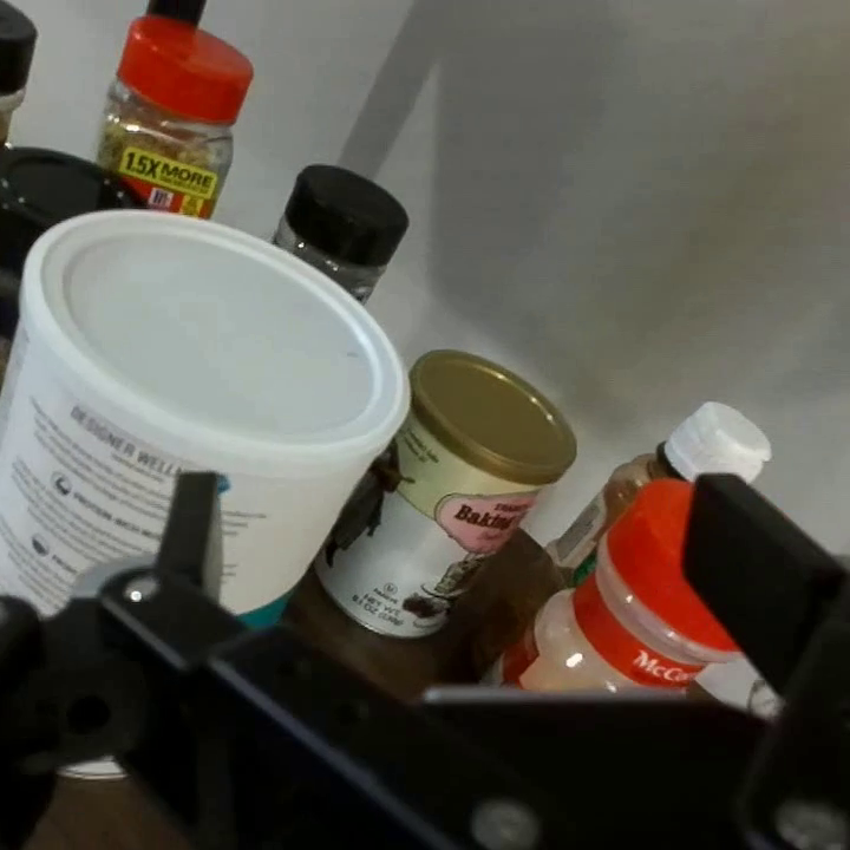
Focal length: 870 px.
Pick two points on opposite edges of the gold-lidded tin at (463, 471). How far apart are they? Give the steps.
True size ≈ 12.1 cm
Endpoints: (381, 636), (513, 372)
Apparent size = sqrt((513 - 381)^2 + (636 - 372)^2) = 295 px
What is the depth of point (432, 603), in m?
0.347
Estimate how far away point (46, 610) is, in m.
0.230
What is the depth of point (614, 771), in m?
0.087
